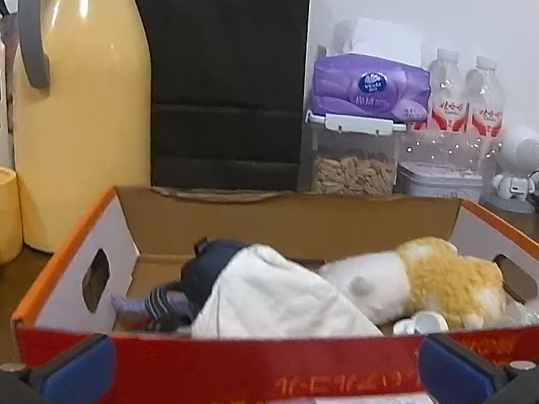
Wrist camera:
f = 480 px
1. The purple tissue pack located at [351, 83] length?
It's about 13.6 cm long.
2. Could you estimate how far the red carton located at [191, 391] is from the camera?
Approximately 20.1 cm.
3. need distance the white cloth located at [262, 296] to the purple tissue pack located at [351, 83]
Roughly 37.0 cm in a straight line.
